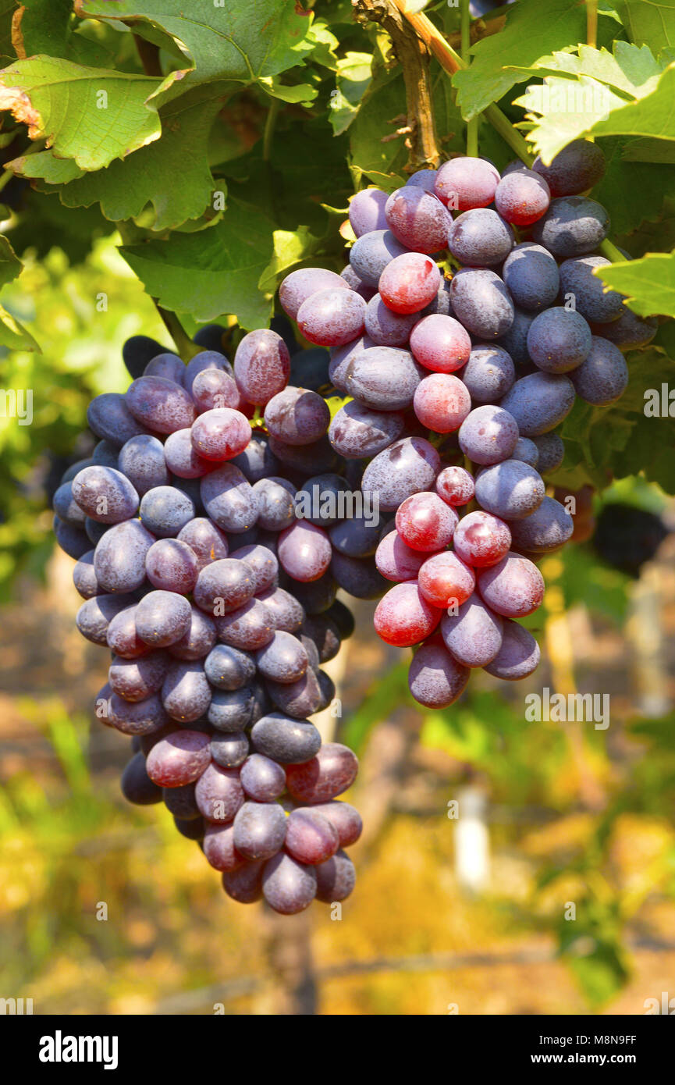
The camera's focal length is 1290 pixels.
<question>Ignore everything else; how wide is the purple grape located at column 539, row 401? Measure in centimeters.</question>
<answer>~2.1 centimeters.</answer>
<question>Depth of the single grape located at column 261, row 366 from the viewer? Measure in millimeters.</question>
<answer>~504 millimeters.</answer>
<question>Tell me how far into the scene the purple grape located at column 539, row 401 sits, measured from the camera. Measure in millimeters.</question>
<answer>~460 millimeters.</answer>
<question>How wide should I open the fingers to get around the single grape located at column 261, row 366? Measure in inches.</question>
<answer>~0.9 inches.</answer>
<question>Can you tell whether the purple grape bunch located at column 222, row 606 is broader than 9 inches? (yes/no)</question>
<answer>No.</answer>
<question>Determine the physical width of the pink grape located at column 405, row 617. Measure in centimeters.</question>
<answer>~2.1 centimeters.</answer>
